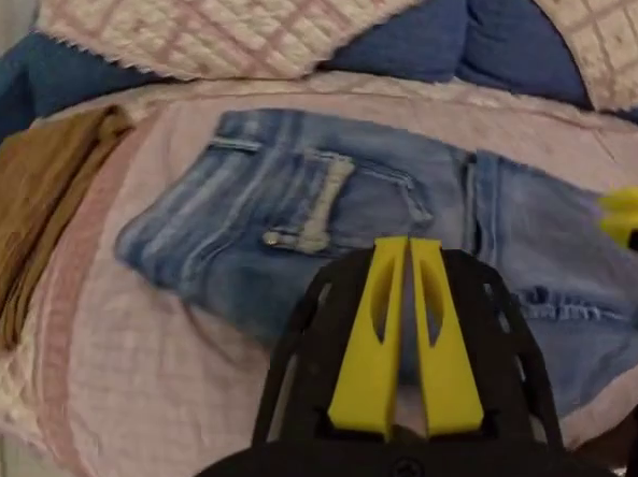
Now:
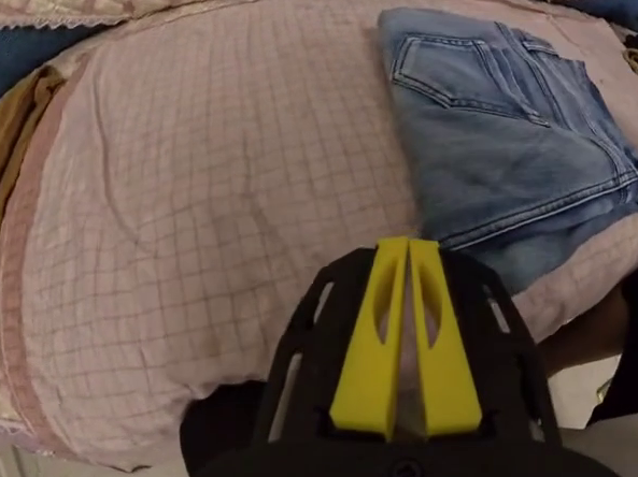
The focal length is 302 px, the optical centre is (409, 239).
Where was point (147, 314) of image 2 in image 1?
[213, 406]
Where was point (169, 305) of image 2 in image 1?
[235, 403]
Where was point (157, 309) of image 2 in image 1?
[223, 404]
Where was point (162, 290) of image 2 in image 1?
[230, 389]
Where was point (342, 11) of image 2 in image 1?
[407, 122]
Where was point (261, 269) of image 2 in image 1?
hidden
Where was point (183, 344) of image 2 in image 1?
[244, 437]
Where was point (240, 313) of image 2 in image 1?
hidden
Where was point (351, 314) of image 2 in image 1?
on the gripper
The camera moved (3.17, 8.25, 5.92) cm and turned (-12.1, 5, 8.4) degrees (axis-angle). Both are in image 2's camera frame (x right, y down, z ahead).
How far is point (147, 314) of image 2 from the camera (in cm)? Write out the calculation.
In image 1: (213, 406)
Lens distortion: too large to triangulate
Depth ≈ 20.4 cm
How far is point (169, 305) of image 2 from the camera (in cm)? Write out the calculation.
In image 1: (235, 403)
Lens distortion: too large to triangulate
Depth ≈ 21.4 cm
